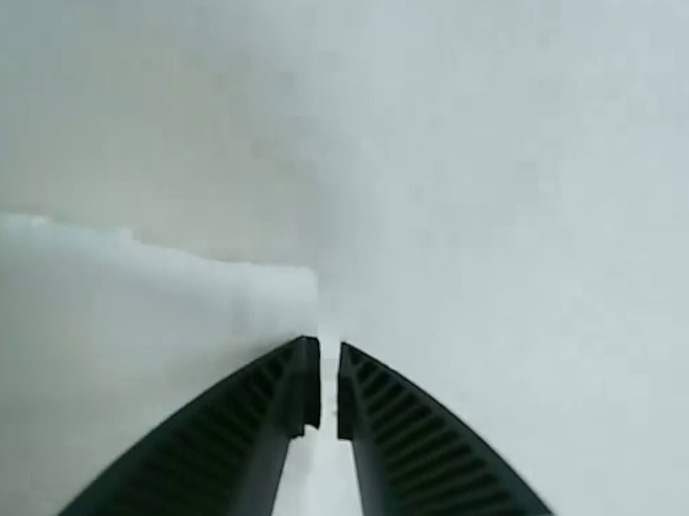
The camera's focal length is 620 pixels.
| depth reading for the spot at [657, 415] (meters) | 0.143 |
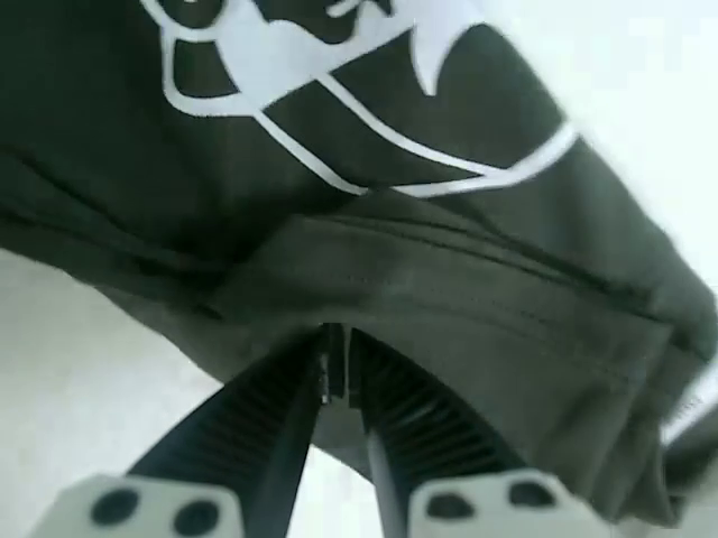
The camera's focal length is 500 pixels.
| depth reading for the spot at [285, 405] (meters) | 0.100 |
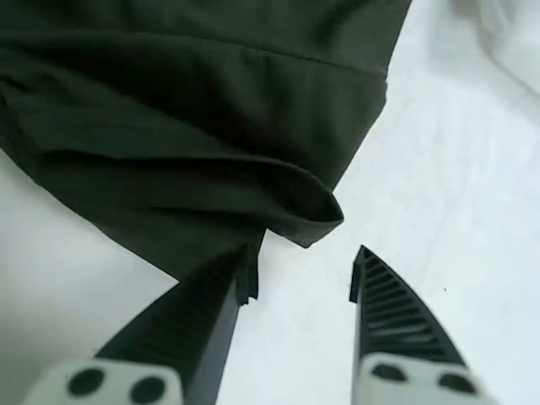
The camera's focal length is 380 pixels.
| depth reading for the spot at [433, 45] (meters) | 0.150 |
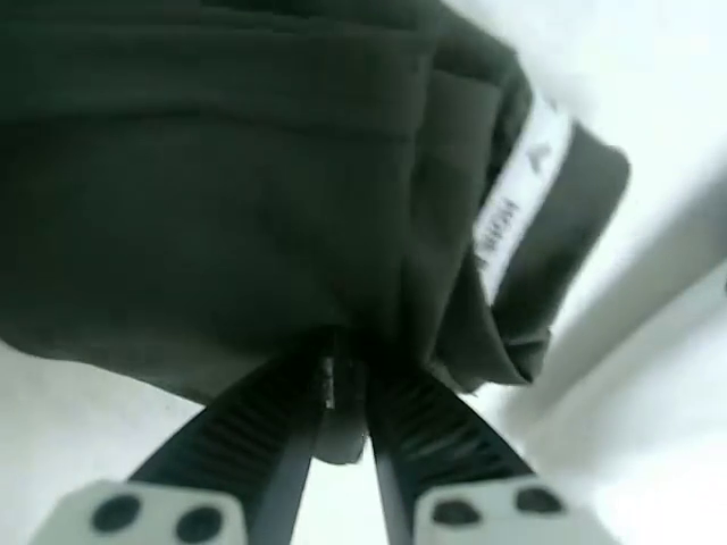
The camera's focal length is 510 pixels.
| depth reading for the spot at [562, 354] (meters) | 0.145 |
